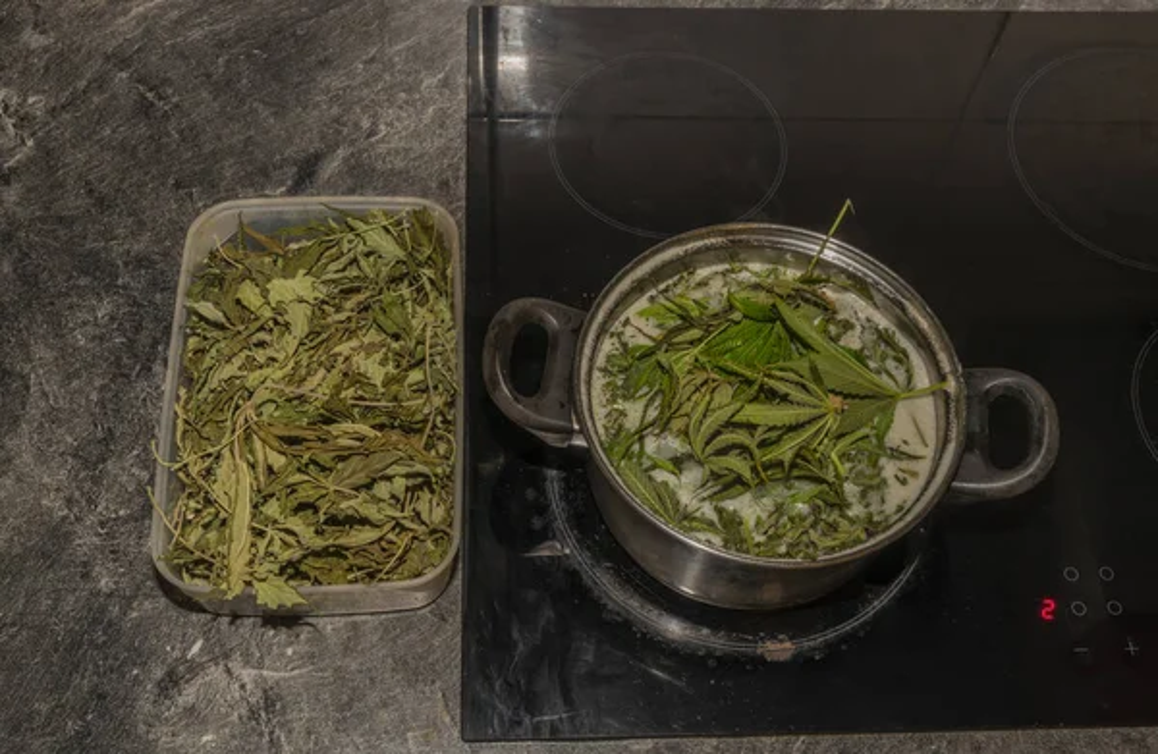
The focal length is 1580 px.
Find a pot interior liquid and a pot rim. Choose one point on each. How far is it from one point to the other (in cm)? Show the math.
Pot interior liquid: at (778, 492), depth ≈ 77.0 cm
Pot rim: at (830, 261), depth ≈ 81.4 cm
Offset in the image plane ≈ 12.1 cm
Depth offset = 81.4 - 77.0 = 4.4 cm
Straight-line distance = sqrt(offset in the image plane^2 + depth offset^2) = sqrt(12.1^2 + 4.4^2) = 12.9 cm
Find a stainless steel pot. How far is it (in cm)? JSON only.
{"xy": [707, 560], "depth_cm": 72.7}
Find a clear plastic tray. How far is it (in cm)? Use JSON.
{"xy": [166, 436], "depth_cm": 79.4}
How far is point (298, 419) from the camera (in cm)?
79.4
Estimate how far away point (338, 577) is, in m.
0.770
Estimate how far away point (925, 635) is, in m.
0.795
